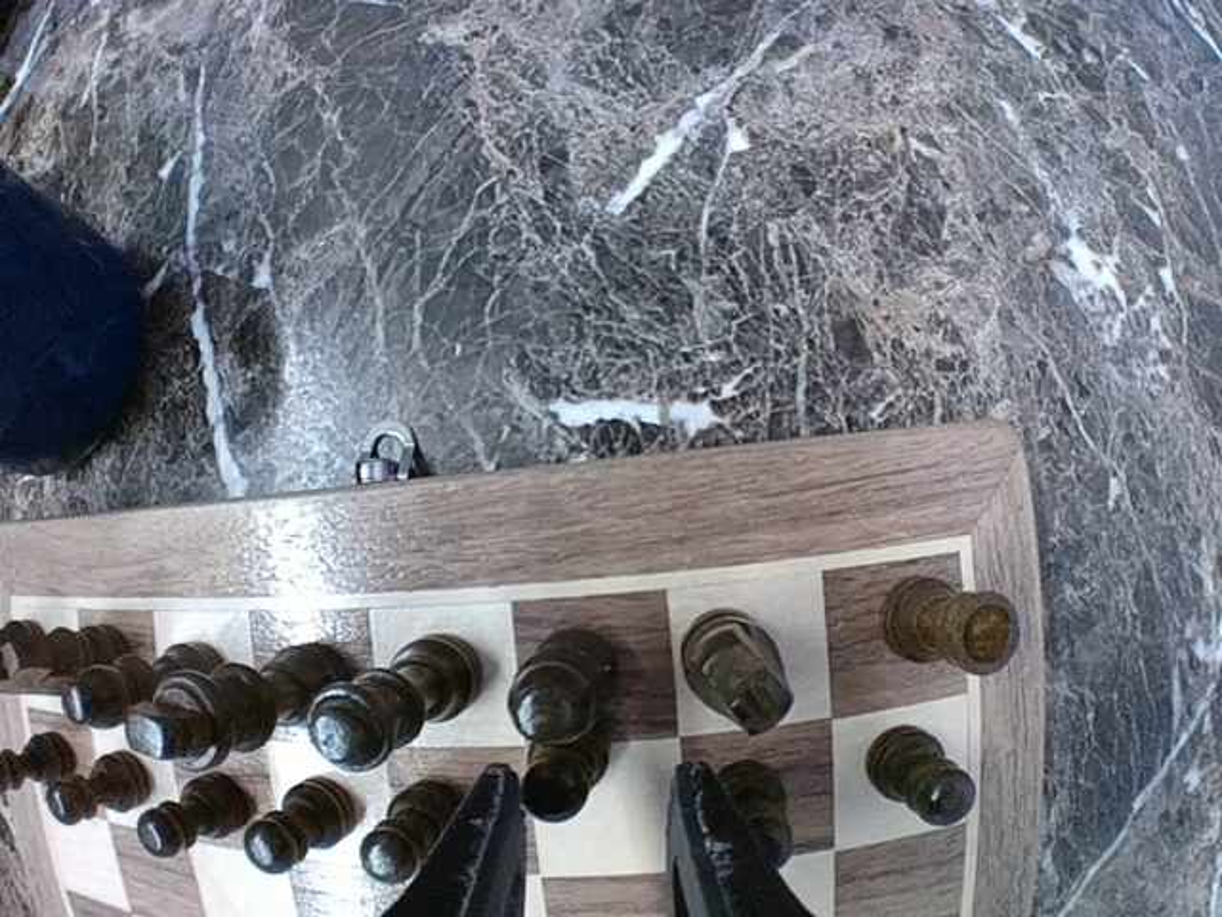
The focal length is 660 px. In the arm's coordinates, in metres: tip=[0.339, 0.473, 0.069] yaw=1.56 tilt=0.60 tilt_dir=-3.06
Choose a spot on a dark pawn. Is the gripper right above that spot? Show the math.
Dark pawn: pixel (214, 807)
Spot straight below the gripper: (597, 783)
Offset right in the image ≈ -0.087 m
Offset up in the image ≈ -0.022 m
Image right, in the arm's axes = (cos(yaw), sin(yaw)) = (cos(1.56), sin(1.56)) = (0.011, 1.000)
Image up, in the arm's axes = (-sin(yaw), cos(yaw)) = (-1.000, 0.011)
Move = offset right · image right + offset up · image up = -0.087 · (0.011, 1.000) + (-0.022) · (-1.000, 0.011) = (0.021, -0.087) m
New position = tip + move = (0.339, 0.473) + (0.021, -0.087) = (0.360, 0.386) m
Distance to move = √(0.021² + (-0.087)²) = 0.089 m
Lined up (within 0.02 m)? 0.089 ≥ 0.02, so no
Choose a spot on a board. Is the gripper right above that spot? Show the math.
Board: pixel (795, 535)
Spot straight below the gripper: (597, 783)
Offset right in the image ≈ 0.038 m
Offset up in the image ≈ 0.041 m
Image right, in the arm's axes = (cos(yaw), sin(yaw)) = (cos(1.56), sin(1.56)) = (0.011, 1.000)
Image up, in the arm's axes = (-sin(yaw), cos(yaw)) = (-1.000, 0.011)
Move = offset right · image right + offset up · image up = 0.038 · (0.011, 1.000) + 0.041 · (-1.000, 0.011) = (-0.041, 0.038) m
New position = tip + move = (0.339, 0.473) + (-0.041, 0.038) = (0.298, 0.511) m
Distance to move = √((-0.041)² + 0.038²) = 0.056 m
Lined up (within 0.02 m)? 0.056 ≥ 0.02, so no
